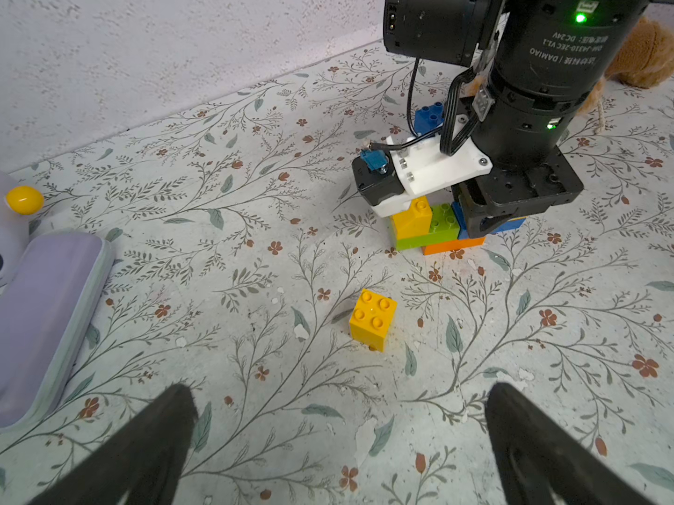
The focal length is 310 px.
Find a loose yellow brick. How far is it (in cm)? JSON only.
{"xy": [373, 319], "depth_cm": 26.1}
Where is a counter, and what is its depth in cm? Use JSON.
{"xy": [260, 188], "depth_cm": 40.3}
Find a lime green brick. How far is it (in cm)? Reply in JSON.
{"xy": [443, 230], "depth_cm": 27.0}
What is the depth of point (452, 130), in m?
0.209
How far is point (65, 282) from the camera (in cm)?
29.7
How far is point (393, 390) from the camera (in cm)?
26.1
